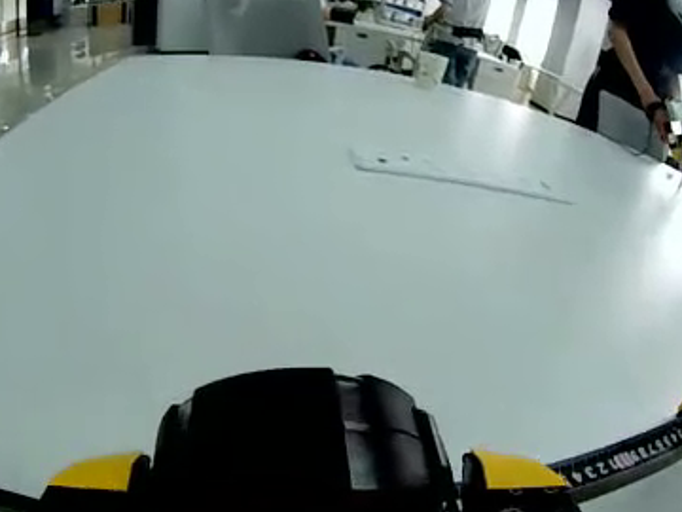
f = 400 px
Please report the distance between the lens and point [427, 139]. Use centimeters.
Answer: The depth is 56.0cm.
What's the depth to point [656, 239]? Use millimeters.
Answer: 478mm.
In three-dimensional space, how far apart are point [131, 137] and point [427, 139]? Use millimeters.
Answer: About 403mm, straight-line.
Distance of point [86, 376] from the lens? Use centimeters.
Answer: I'd estimate 17.4cm.
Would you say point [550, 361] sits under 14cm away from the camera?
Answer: no
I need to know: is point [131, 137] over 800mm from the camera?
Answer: no
